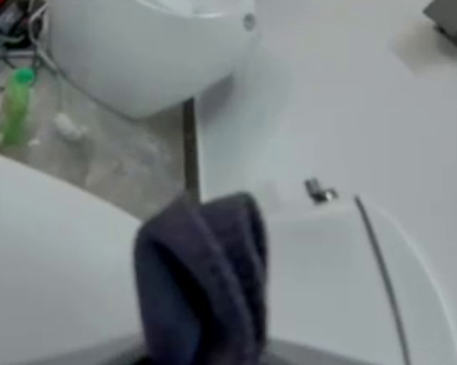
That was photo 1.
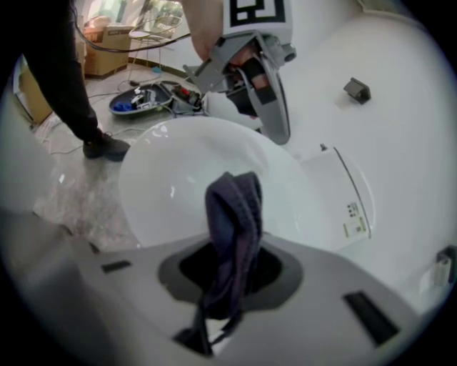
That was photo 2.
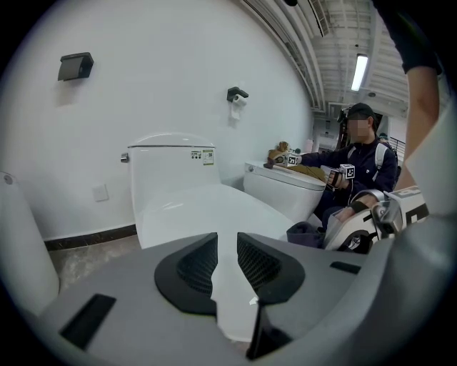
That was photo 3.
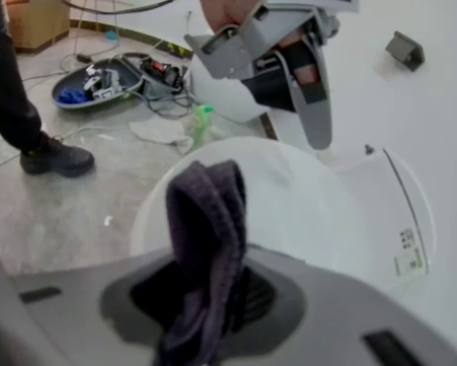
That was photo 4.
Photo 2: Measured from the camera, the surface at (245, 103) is 157 millimetres away.
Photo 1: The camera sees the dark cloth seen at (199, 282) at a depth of 66 millimetres.
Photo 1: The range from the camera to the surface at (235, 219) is 75 millimetres.
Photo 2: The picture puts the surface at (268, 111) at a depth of 106 millimetres.
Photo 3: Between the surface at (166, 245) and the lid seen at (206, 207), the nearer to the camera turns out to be the surface at (166, 245).
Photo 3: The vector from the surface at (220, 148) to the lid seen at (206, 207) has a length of 655 millimetres.
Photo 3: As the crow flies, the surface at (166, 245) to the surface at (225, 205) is 247 millimetres.
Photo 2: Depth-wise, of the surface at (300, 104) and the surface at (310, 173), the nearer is the surface at (310, 173).
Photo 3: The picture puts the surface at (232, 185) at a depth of 1057 millimetres.
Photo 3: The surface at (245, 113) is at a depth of 924 millimetres.
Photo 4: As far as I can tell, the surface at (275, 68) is 147 millimetres from the camera.
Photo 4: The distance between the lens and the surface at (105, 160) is 467 millimetres.
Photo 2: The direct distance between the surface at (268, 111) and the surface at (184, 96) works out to 993 millimetres.
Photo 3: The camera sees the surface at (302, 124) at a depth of 2143 millimetres.
